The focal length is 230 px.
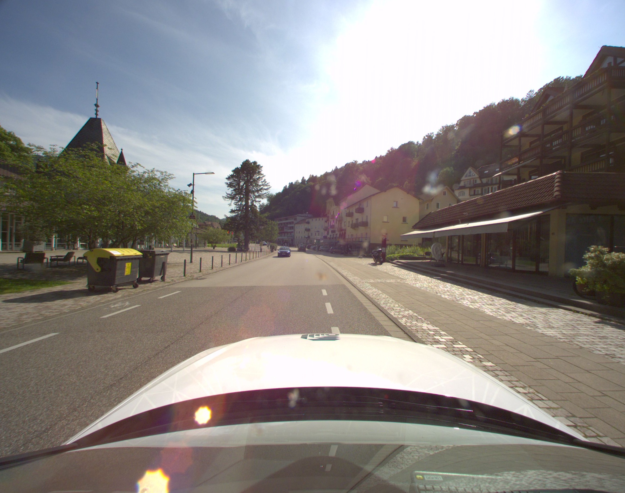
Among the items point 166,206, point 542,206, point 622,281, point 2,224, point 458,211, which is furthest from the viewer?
point 2,224

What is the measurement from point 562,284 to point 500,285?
227 cm

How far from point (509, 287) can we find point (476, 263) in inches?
320

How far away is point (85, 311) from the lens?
5840 mm

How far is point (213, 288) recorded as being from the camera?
885cm

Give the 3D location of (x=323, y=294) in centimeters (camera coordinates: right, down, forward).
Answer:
(20, 156, 748)

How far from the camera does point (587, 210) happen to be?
32.9 feet

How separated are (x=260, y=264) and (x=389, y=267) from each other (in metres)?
10.5

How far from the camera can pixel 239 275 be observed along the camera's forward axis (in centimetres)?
1306

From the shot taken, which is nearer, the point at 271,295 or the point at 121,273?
the point at 271,295

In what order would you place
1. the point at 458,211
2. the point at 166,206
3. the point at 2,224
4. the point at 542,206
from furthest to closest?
1. the point at 2,224
2. the point at 458,211
3. the point at 166,206
4. the point at 542,206

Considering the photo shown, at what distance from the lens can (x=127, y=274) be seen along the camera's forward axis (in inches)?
325

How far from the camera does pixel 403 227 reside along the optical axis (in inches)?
1968

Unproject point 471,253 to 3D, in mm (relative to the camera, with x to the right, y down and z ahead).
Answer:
(12219, 675, 18473)

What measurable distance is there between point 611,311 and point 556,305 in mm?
945

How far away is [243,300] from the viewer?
6.73 metres

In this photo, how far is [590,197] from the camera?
8.59 meters

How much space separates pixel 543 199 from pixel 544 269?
3.77m

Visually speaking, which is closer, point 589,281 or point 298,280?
point 589,281

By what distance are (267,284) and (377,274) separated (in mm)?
6544

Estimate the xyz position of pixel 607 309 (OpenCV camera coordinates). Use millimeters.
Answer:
(6513, 1423, 5244)

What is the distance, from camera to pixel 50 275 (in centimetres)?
1020

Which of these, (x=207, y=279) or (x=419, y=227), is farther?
(x=419, y=227)
